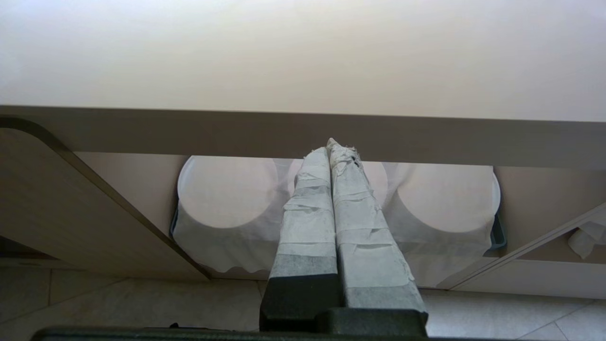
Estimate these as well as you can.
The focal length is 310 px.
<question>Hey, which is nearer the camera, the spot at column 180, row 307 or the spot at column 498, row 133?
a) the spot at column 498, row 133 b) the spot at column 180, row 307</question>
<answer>a)</answer>
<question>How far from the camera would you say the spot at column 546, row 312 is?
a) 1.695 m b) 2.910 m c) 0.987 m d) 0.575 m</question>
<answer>c)</answer>
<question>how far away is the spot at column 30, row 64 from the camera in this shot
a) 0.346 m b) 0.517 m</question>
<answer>a)</answer>
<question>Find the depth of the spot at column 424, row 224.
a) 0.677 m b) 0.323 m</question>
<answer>a)</answer>
